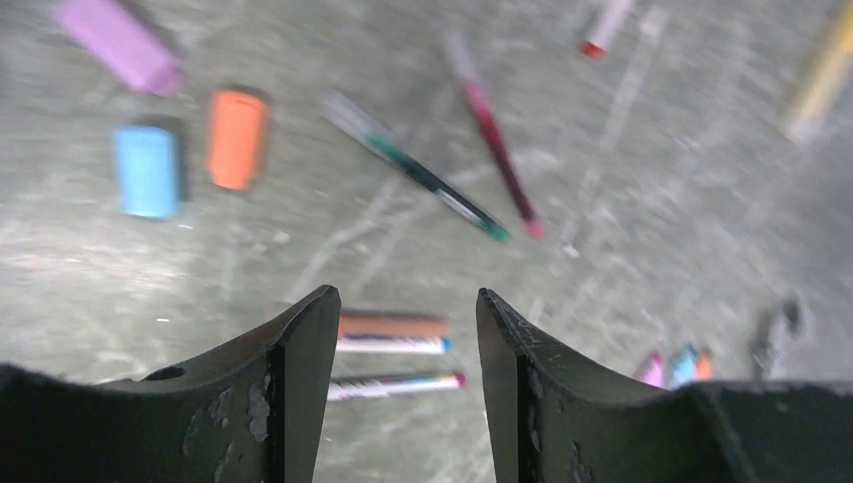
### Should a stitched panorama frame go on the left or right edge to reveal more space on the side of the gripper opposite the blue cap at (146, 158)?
right

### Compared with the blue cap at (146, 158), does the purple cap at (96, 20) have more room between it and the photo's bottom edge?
yes

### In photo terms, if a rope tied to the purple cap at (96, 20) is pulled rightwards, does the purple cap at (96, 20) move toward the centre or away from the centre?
toward the centre

